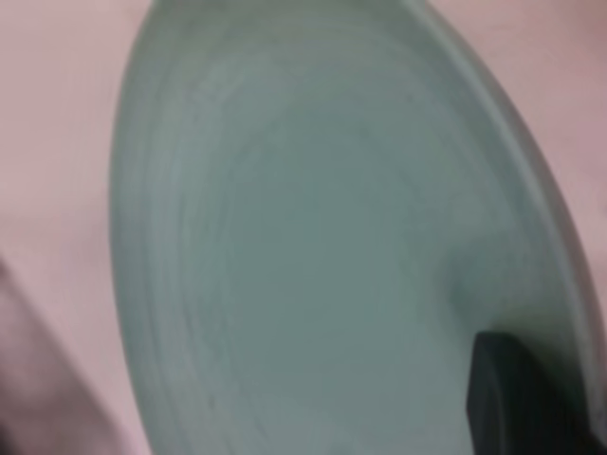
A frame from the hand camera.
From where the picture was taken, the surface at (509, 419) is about 0.091 m away.
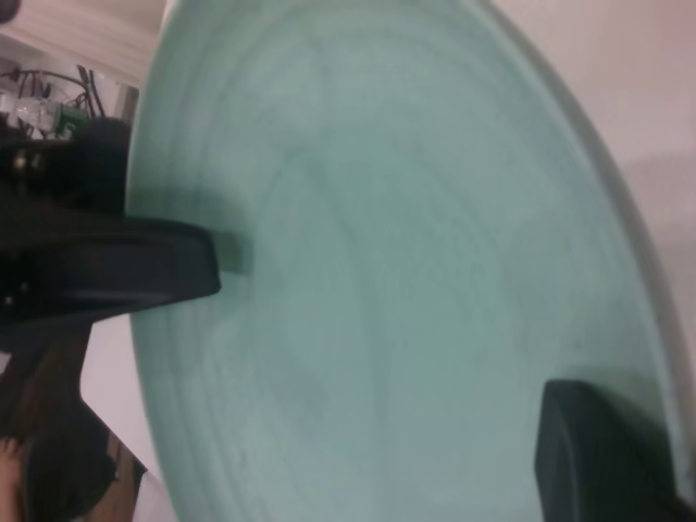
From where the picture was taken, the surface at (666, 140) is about 0.306 m away.
